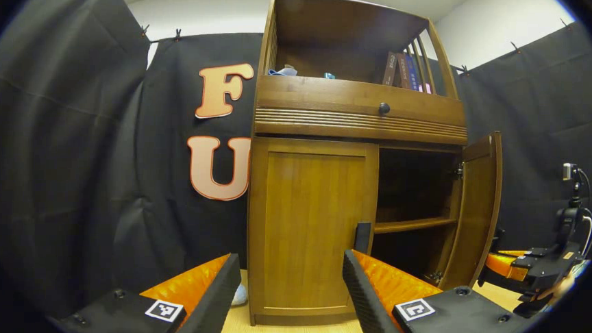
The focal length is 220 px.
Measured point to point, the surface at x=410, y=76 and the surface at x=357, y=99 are 0.401 m apart.
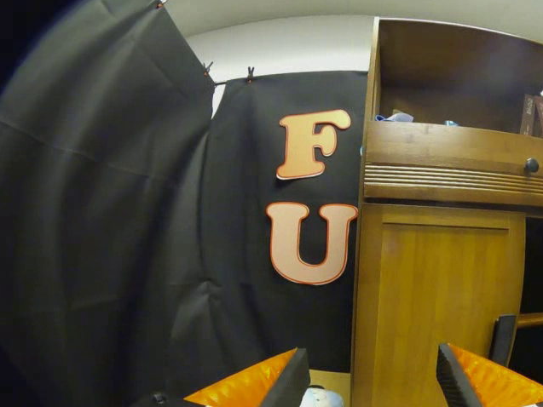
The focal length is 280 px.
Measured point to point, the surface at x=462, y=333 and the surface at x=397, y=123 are 0.404 m apart.
